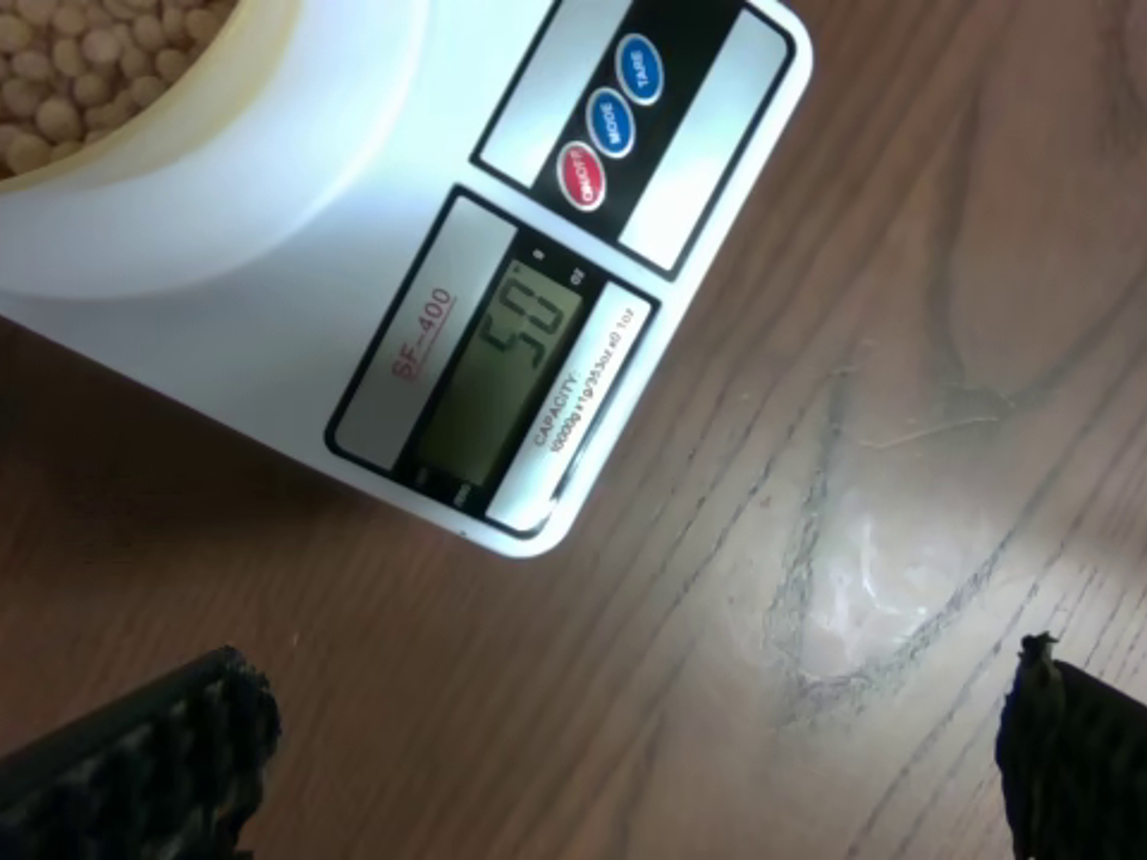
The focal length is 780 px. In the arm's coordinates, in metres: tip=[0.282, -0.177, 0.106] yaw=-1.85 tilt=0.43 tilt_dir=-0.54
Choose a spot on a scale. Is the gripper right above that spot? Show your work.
Scale: pixel (428, 347)
Where the gripper would land: (589, 538)
Gap right in the image: about -0.039 m
Gap up in the image: about 0.049 m
Image right, in the arm's axes = (cos(yaw), sin(yaw)) = (cos(-1.85), sin(-1.85)) = (-0.276, -0.961)
Image up, in the arm's axes = (-sin(yaw), cos(yaw)) = (0.961, -0.276)
Move = gap right * image right + gap up * image up = -0.039 * (-0.276, -0.961) + 0.049 * (0.961, -0.276) = (0.058, 0.024) m
New position = tip + move = (0.282, -0.177) + (0.058, 0.024) = (0.340, -0.153) m
Distance to move = sqrt(0.058^2 + 0.024^2) = 0.063 m
Lined up (within 0.02 m)? 0.063 >= 0.02, so no
